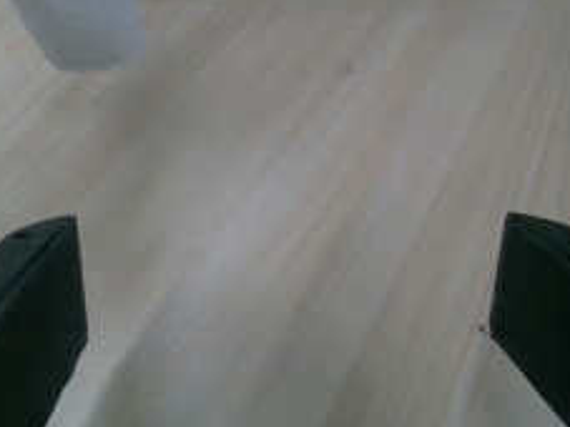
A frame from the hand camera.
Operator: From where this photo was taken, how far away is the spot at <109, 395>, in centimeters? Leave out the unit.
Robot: 12.0
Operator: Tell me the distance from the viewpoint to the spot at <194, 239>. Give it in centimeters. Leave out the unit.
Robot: 14.3
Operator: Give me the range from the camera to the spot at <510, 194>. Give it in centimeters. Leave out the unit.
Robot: 16.5
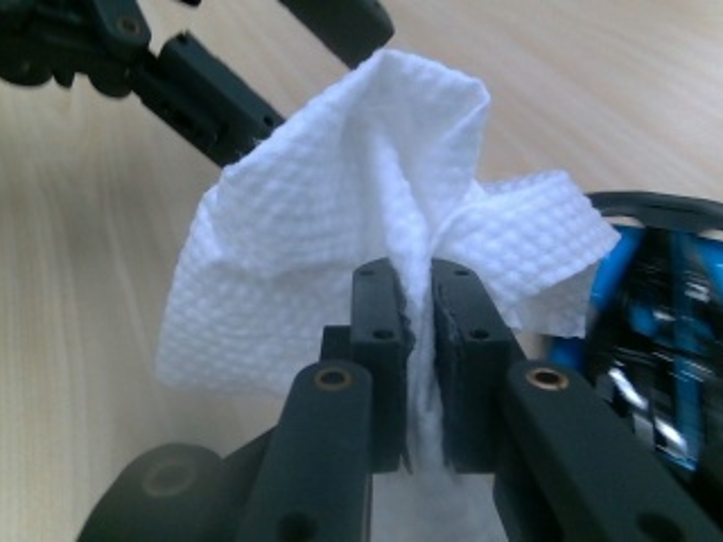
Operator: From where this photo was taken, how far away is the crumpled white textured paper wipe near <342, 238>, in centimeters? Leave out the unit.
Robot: 9.6
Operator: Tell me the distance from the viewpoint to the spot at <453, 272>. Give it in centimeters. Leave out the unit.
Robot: 8.8
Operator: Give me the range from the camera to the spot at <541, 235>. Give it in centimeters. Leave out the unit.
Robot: 9.6
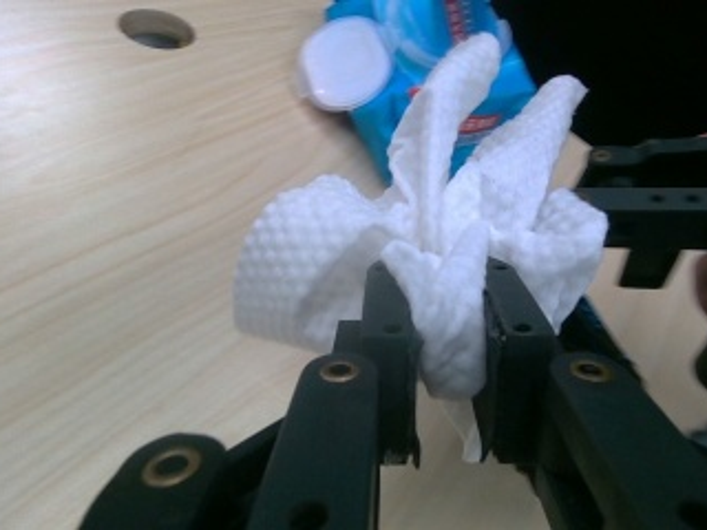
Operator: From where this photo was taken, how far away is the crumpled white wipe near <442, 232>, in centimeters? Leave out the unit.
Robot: 10.4
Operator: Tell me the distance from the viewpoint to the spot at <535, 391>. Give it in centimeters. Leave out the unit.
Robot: 7.4
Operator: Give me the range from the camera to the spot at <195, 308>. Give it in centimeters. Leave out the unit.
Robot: 23.1
